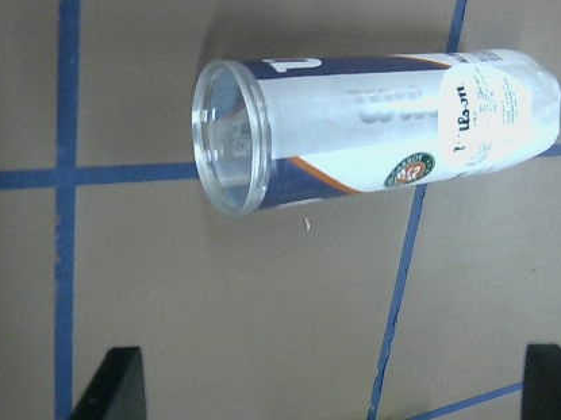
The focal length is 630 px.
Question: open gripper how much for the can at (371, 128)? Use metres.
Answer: I'd estimate 0.069 metres.

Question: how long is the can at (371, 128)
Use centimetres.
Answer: 21.9 centimetres end to end.

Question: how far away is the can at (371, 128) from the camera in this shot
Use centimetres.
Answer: Estimated at 31.0 centimetres.

